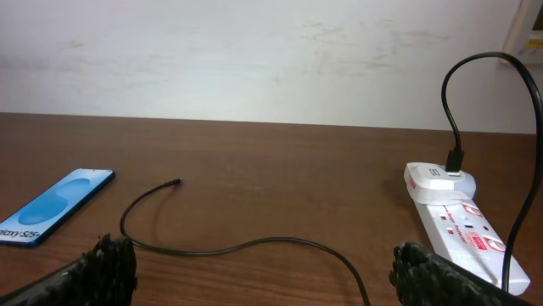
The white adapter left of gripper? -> no
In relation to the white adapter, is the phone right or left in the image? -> left
